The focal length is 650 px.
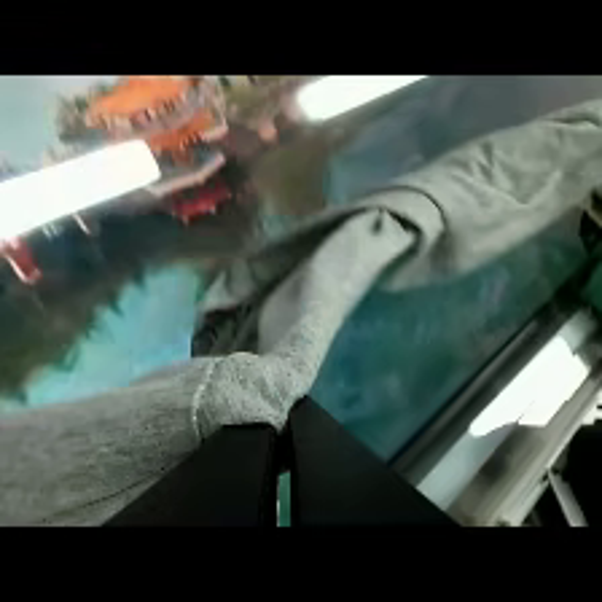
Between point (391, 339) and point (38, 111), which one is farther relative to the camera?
point (391, 339)

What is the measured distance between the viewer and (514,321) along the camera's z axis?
2.491 ft

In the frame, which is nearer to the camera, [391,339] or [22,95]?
[22,95]

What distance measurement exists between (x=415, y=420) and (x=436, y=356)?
0.245 feet

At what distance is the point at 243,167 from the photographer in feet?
1.836

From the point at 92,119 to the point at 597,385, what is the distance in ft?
2.194

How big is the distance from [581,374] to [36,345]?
2.145 feet

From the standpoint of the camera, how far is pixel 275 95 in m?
0.594

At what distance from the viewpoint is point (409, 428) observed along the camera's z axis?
2.092 ft

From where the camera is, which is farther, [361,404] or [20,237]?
[361,404]

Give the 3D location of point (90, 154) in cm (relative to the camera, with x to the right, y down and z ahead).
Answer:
(-14.1, -11.7, 48.0)

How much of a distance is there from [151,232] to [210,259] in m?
0.053

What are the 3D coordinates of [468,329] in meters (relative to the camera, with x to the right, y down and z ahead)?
(0.207, 0.020, 0.708)

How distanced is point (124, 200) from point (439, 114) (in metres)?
0.403

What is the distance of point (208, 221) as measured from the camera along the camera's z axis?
0.529 m

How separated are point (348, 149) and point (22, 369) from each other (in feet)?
1.222

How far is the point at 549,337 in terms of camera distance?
2.542 feet

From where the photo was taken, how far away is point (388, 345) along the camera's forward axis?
63.3cm

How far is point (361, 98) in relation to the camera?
65.7 centimetres

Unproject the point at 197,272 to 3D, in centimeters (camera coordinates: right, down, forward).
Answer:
(-6.6, -3.1, 51.4)

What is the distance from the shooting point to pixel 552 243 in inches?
32.06
